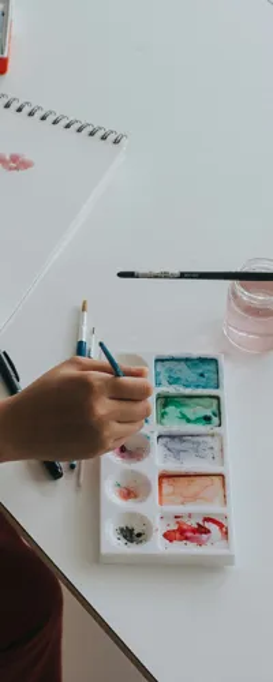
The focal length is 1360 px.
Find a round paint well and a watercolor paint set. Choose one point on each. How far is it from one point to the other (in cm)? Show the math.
Round paint well: at (128, 487), depth ≈ 122.5 cm
Watercolor paint set: at (171, 471), depth ≈ 122.6 cm
Gap across the image ≈ 4.1 cm
Depth gap = 122.6 − 122.5 = 0.1 cm
Total distance = √(gap across the image² + depth gap²) = √(4.1² + 0.1²) = 4.1 cm
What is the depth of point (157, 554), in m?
1.18
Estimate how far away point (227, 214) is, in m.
1.43
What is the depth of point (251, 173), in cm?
147.0
